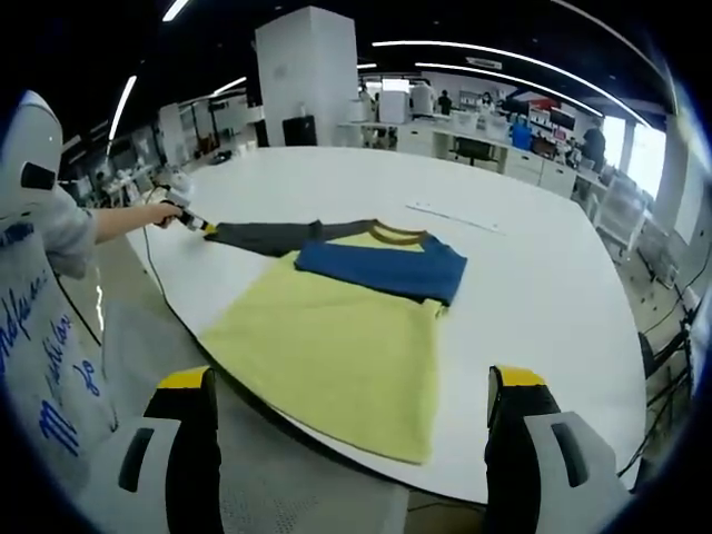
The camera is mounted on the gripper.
distance camera pixel (x=230, y=92)
a) 28.2 feet
b) 14.5 feet
b) 14.5 feet
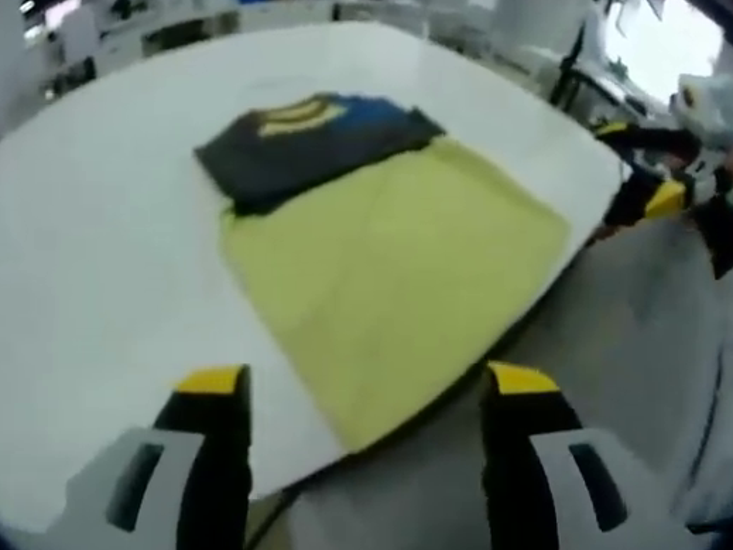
distance camera pixel (x=417, y=88)
a) 0.9 feet
b) 1.7 feet
b) 1.7 feet
